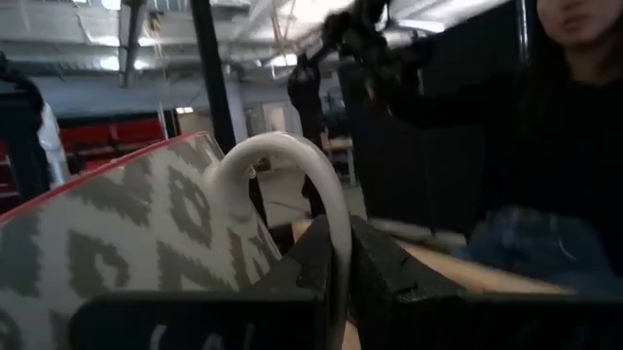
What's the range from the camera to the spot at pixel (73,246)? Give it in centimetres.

7 cm

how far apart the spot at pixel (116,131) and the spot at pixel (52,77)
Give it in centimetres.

143 cm

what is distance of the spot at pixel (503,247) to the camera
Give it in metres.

0.64 m

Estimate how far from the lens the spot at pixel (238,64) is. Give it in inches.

192 in

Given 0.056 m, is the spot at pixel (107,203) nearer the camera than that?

No

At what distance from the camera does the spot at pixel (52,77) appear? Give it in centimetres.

425 cm

